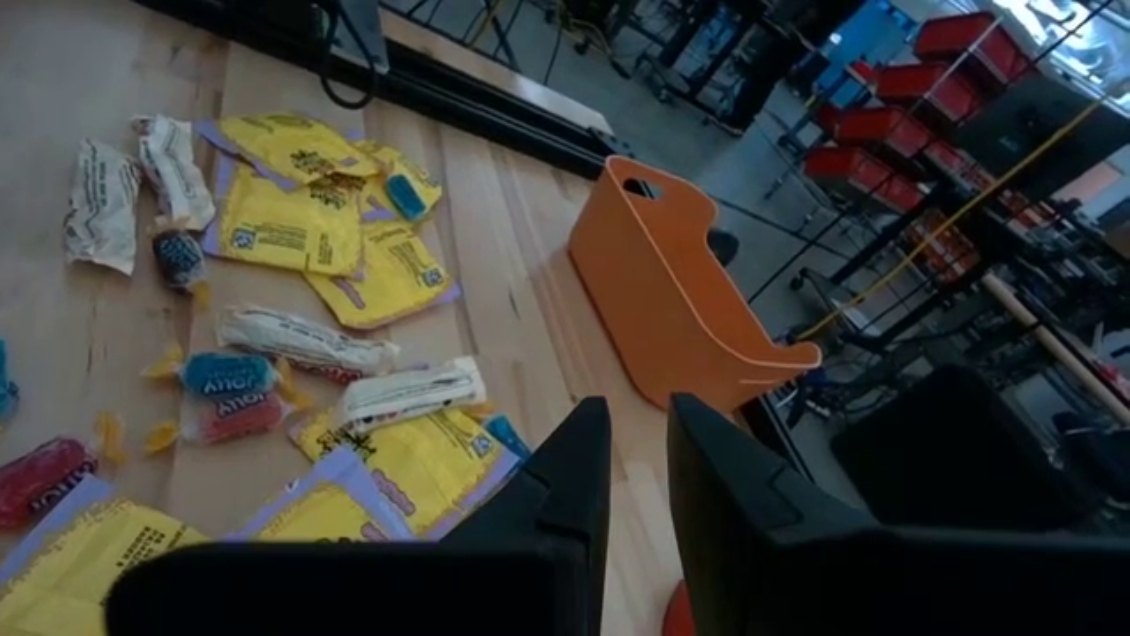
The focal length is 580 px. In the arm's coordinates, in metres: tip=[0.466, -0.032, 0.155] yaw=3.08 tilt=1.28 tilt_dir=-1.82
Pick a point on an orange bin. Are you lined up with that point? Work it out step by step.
Orange bin: at (696, 347)
Spot straight below the gripper: below the image
Offset right in the image ≈ 0.141 m
Offset up in the image ≈ 0.193 m
Image right, in the arm's axes = (cos(yaw), sin(yaw)) = (cos(3.08), sin(3.08)) = (-0.998, 0.062)
Image up, in the arm's axes = (-sin(yaw), cos(yaw)) = (-0.062, -0.998)
Move = offset right · image right + offset up · image up = 0.141 · (-0.998, 0.062) + 0.193 · (-0.062, -0.998) = (-0.153, -0.184) m
Goal = tip + move = (0.466, -0.032) + (-0.153, -0.184) = (0.313, -0.216) m
Length of the move = √((-0.153)² + (-0.184)²) = 0.239 m
Lined up (within 0.02 m)? 0.239 ≥ 0.02, so no
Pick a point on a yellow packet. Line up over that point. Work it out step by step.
Yellow packet: at (401, 285)
Spot straight below the gripper: below the image
Offset right in the image ≈ -0.034 m
Offset up in the image ≈ 0.192 m
Image right, in the arm's axes = (cos(yaw), sin(yaw)) = (cos(3.08), sin(3.08)) = (-0.998, 0.062)
Image up, in the arm's axes = (-sin(yaw), cos(yaw)) = (-0.062, -0.998)
Move = offset right · image right + offset up · image up = -0.034 · (-0.998, 0.062) + 0.192 · (-0.062, -0.998) = (0.022, -0.194) m
Goal = tip + move = (0.466, -0.032) + (0.022, -0.194) = (0.488, -0.226) m
Length of the move = √(0.022² + (-0.194)²) = 0.195 m
Lined up already (within 0.02 m)? 0.195 ≥ 0.02, so no
